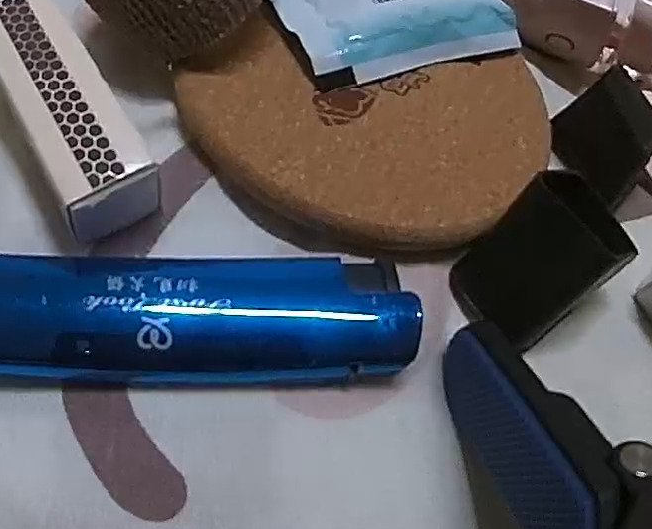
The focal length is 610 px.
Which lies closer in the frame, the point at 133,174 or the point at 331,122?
the point at 133,174

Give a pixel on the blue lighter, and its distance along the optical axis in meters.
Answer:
(190,318), 0.097 meters

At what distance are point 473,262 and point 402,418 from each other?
35mm

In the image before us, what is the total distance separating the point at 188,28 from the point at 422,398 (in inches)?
3.46

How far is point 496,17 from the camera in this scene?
154mm

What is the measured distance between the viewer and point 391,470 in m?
0.103

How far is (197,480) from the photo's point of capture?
0.094m

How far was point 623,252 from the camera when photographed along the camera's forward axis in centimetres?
11.2

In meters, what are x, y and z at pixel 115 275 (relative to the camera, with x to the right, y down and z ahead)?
(-0.034, 0.002, 0.097)

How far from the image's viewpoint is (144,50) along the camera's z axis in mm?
132

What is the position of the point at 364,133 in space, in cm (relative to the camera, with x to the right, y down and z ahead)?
(0.9, -2.7, 12.8)

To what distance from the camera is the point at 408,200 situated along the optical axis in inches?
4.87

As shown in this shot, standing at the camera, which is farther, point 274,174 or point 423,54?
point 423,54

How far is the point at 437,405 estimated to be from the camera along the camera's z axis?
112 mm

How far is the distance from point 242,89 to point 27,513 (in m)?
0.093

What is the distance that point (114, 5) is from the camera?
11.4 cm

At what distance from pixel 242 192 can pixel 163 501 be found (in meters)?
0.063

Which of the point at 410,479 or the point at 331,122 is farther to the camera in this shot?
the point at 331,122
